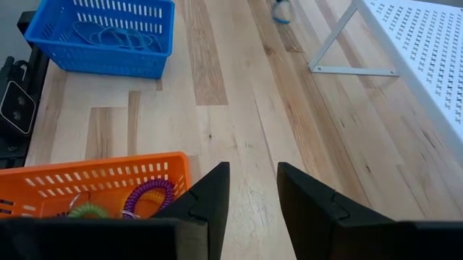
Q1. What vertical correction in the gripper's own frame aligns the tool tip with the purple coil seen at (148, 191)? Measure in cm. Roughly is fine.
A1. down: 9 cm

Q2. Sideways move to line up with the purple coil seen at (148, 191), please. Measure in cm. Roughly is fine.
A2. left: 10 cm

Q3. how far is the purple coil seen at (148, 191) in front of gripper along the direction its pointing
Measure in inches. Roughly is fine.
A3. about 4 in

